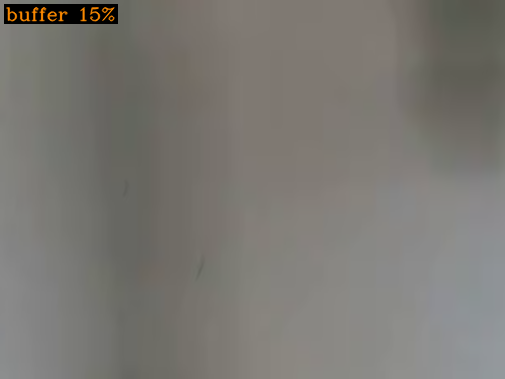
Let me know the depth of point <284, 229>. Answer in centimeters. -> 60
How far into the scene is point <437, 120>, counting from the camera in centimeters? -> 60
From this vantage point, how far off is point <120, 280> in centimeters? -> 60
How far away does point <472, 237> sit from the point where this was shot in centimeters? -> 60
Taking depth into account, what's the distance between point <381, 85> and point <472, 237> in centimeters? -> 17
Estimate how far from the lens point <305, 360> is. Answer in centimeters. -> 60
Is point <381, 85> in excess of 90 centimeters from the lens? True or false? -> False.
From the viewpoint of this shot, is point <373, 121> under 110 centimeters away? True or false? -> True.
